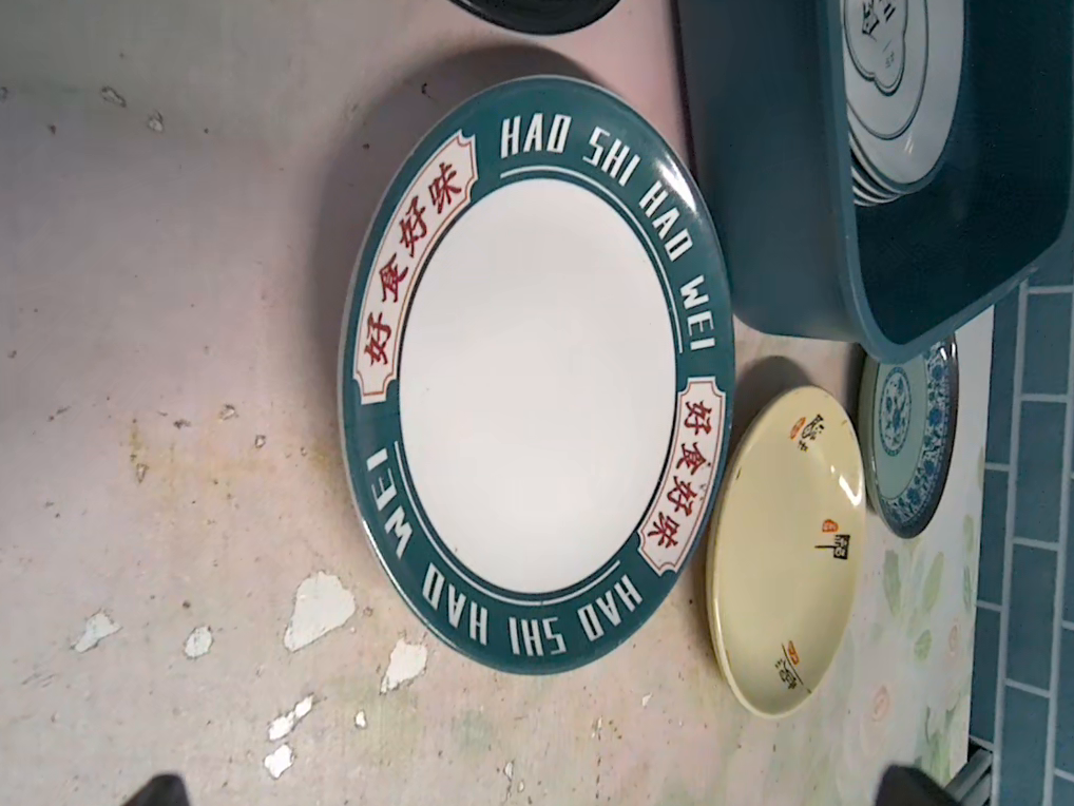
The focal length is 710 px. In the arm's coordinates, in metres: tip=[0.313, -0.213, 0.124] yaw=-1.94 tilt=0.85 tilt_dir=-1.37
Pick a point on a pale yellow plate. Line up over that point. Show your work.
Pale yellow plate: at (785, 551)
Spot straight below the gripper: (201, 599)
Offset right in the picture ≈ 0.292 m
Offset up in the picture ≈ -0.042 m (measured parallel to the ground, though from here the point appears above the landing spot)
Picture right, in the arm's axes = (cos(yaw), sin(yaw)) = (cos(-1.94), sin(-1.94)) = (-0.361, -0.933)
Picture up, in the arm's axes = (-sin(yaw), cos(yaw)) = (0.933, -0.361)
Move = offset right × picture right + offset up × picture up = 0.292 × (-0.361, -0.933) + (-0.042) × (0.933, -0.361) = (-0.145, -0.257) m
New position = tip + move = (0.313, -0.213) + (-0.145, -0.257) = (0.168, -0.470) m
Distance to move = √((-0.145)² + (-0.257)²) = 0.295 m
Lined up before the move (within 0.02 m)? 0.295 ≥ 0.02, so no
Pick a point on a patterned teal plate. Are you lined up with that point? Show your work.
Patterned teal plate: at (539, 313)
Spot straight below the gripper: (201, 599)
Offset right in the picture ≈ 0.112 m
Offset up in the picture ≈ 0.068 m
Picture right, in the arm's axes = (cos(yaw), sin(yaw)) = (cos(-1.94), sin(-1.94)) = (-0.361, -0.933)
Picture up, in the arm's axes = (-sin(yaw), cos(yaw)) = (0.933, -0.361)
Move = offset right × picture right + offset up × picture up = 0.112 × (-0.361, -0.933) + 0.068 × (0.933, -0.361) = (0.023, -0.129) m
New position = tip + move = (0.313, -0.213) + (0.023, -0.129) = (0.336, -0.342) m
Distance to move = √(0.023² + (-0.129)²) = 0.131 m
Lined up (within 0.02 m)? 0.131 ≥ 0.02, so no
